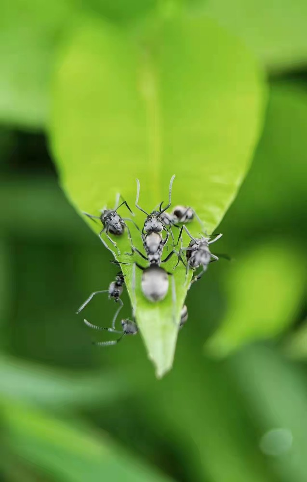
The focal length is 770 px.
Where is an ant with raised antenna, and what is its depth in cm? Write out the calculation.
Pixel: (154, 252)
Opposite edges: (155, 301), (171, 177)
Size in the image = √((171 - 155)² + (301 - 177)²) = 125 px
Real size ≈ 1.0 cm
Distance = focal length × real size / size in the image = 770 × 1.0 / 125 = 6.2 cm
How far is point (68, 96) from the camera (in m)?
0.078
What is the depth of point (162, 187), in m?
0.068
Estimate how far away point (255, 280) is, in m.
0.089
